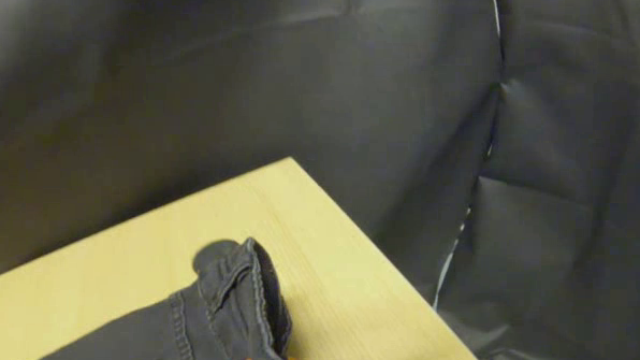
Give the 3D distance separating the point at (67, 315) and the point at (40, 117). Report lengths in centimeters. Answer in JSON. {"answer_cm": 26.3}
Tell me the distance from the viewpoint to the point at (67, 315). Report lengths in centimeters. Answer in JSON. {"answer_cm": 27.1}
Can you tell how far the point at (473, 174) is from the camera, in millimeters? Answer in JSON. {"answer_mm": 622}
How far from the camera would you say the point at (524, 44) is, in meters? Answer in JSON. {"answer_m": 0.445}
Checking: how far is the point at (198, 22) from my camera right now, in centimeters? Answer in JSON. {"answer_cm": 34.7}
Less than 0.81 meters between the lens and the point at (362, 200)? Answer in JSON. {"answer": true}
